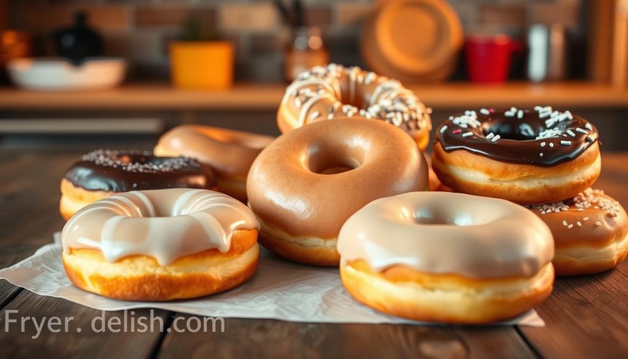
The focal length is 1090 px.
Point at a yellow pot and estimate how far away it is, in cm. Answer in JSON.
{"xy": [202, 65], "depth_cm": 206.3}
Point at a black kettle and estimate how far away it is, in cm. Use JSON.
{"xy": [78, 40], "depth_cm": 206.1}
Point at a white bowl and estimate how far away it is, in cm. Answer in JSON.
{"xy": [67, 73], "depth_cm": 199.8}
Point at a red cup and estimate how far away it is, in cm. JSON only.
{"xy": [490, 57], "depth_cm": 210.7}
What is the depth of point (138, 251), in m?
1.113
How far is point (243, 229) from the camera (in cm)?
114.5
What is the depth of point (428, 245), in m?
1.074
